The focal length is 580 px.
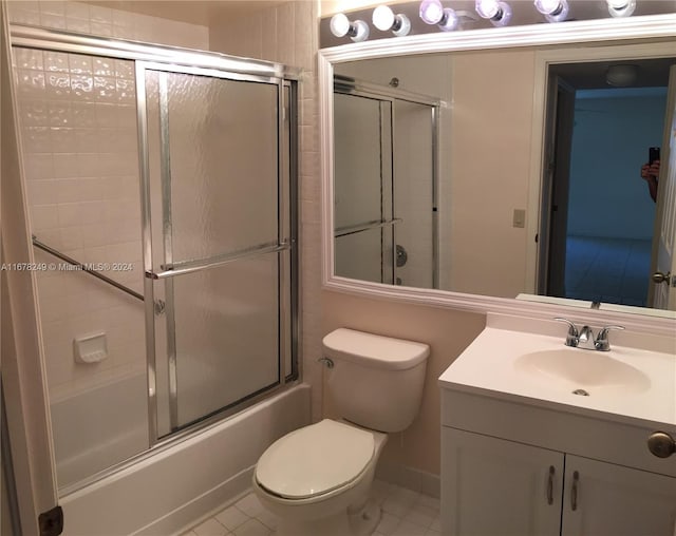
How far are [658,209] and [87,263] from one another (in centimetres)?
220

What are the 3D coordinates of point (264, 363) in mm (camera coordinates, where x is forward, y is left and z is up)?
(2615, 330, -430)

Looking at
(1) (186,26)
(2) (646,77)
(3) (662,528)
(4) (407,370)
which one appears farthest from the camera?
(1) (186,26)

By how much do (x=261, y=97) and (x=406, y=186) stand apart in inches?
27.7

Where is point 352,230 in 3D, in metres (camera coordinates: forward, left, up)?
(2.50, -0.06, 0.16)

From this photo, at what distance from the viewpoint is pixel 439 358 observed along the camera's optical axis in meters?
2.29

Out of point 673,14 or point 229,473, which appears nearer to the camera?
point 673,14

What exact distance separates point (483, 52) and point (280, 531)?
1.84 meters

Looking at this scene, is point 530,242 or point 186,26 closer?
point 530,242

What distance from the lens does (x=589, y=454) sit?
1529 millimetres

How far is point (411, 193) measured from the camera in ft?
7.64

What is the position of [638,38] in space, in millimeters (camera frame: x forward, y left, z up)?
(1771, -915, 700)

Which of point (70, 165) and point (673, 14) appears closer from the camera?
point (673, 14)

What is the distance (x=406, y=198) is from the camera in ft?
7.70

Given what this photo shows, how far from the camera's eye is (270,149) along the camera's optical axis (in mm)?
2490

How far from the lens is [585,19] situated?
1.83m

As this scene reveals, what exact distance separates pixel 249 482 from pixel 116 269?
3.62 ft

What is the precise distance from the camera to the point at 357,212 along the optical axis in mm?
2479

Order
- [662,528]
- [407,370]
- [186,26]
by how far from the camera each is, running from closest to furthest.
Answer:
[662,528]
[407,370]
[186,26]

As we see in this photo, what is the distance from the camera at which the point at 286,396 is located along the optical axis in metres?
2.65

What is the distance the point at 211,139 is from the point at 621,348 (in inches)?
65.5

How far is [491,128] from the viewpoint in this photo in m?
2.07

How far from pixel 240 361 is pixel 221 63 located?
4.03 ft
